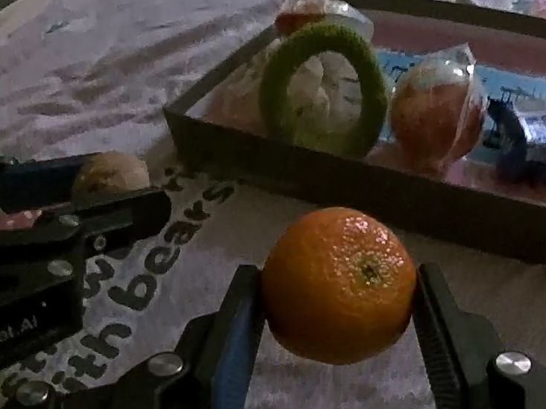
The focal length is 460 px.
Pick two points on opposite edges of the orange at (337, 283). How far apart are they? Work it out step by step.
True size ~ 3.8 cm
Endpoints: (324, 362), (350, 209)
Size in pixels = sqrt((350 - 324)**2 + (362 - 209)**2) = 155 px
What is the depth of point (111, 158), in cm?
15.9
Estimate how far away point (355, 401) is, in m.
0.155
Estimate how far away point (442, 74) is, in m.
0.225
